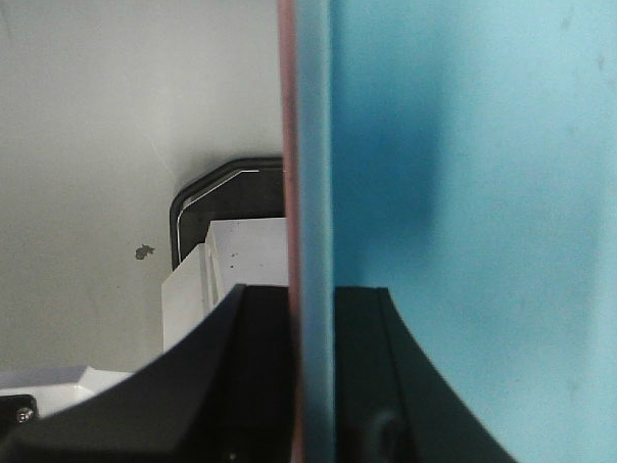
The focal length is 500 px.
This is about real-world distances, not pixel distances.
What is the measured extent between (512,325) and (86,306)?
0.97 metres

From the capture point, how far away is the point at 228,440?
0.08 metres

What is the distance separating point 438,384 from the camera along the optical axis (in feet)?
0.27

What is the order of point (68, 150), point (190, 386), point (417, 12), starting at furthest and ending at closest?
point (68, 150), point (417, 12), point (190, 386)

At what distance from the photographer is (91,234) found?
92.6 cm

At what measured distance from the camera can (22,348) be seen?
3.490 feet

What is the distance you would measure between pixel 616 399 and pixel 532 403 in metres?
0.04

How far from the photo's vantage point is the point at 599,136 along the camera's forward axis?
0.17m

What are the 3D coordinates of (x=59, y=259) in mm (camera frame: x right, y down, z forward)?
(-464, 51, 943)

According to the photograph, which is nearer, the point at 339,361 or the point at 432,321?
the point at 339,361

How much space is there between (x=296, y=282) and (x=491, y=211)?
88 millimetres

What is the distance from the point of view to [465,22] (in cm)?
15.8

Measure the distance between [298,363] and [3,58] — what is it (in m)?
1.10

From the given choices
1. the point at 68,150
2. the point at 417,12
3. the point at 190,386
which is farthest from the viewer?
the point at 68,150

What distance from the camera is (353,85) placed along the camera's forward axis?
156 millimetres

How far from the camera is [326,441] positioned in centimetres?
9.3

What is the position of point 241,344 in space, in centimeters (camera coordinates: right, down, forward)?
(-1.2, 2.1, 9.2)

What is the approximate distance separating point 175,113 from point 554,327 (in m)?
0.83

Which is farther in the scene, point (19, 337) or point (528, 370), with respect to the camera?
point (19, 337)

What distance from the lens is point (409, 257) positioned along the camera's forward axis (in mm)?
164

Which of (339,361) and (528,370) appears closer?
(339,361)

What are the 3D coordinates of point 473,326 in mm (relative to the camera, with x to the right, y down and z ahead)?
(55, 32, 171)

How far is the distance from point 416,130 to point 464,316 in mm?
64
